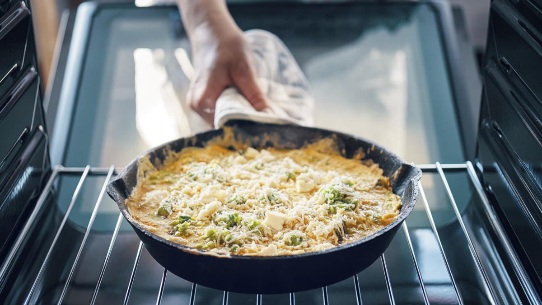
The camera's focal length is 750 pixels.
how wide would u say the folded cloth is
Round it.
10 cm
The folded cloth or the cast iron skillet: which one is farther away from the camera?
The folded cloth
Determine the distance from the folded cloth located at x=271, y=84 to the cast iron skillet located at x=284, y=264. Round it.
38 cm
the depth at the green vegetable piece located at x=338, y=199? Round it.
69 cm
